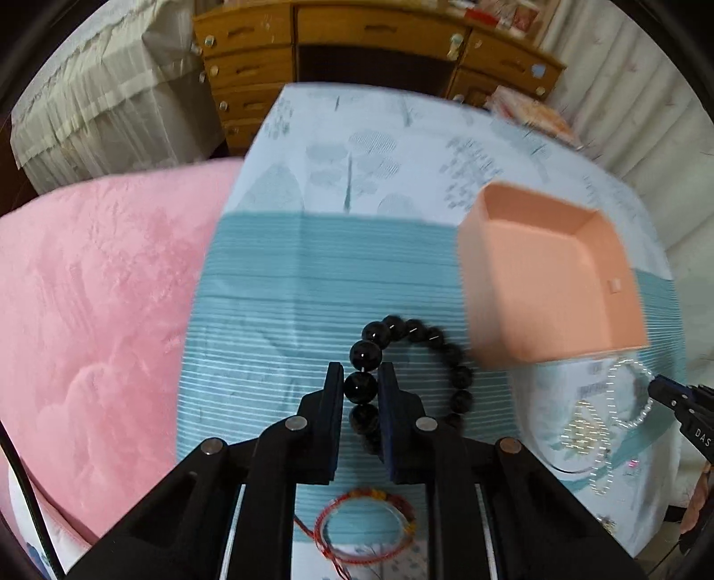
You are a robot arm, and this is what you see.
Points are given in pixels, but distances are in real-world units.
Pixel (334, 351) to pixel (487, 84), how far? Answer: 0.951 m.
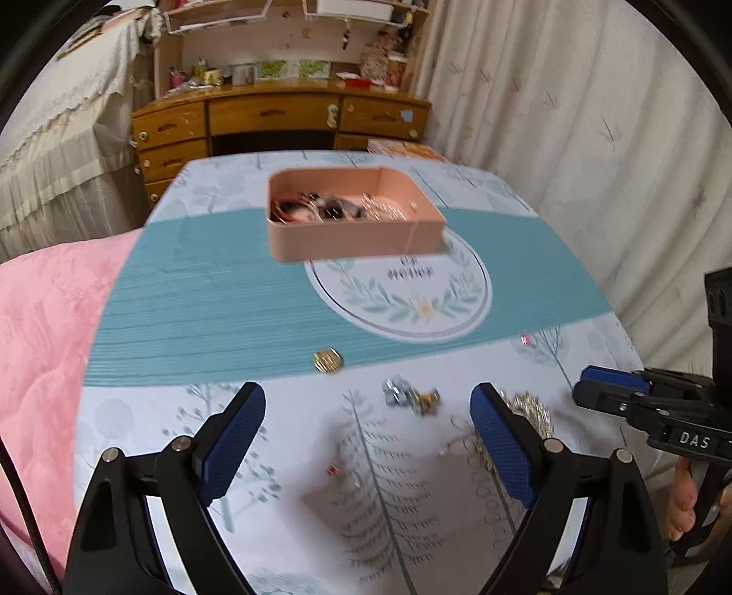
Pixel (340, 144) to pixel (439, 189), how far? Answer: 0.708 m.
